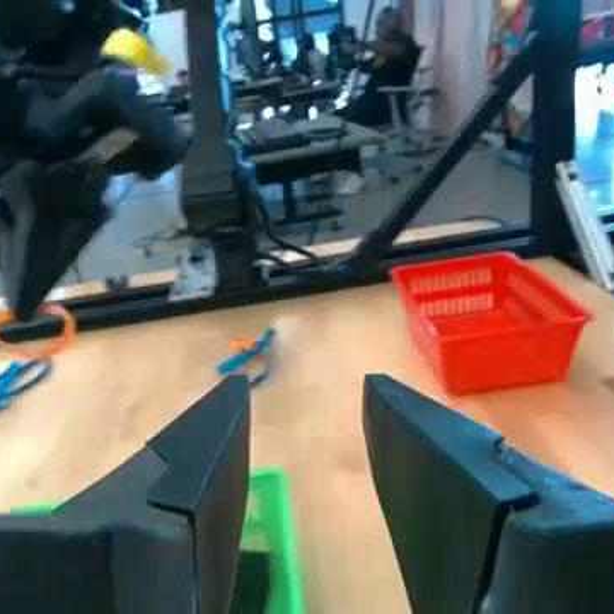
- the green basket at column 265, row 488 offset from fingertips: 0.8 centimeters left / 12.9 centimeters down / 14.2 centimeters forward
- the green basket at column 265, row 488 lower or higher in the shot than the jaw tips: lower
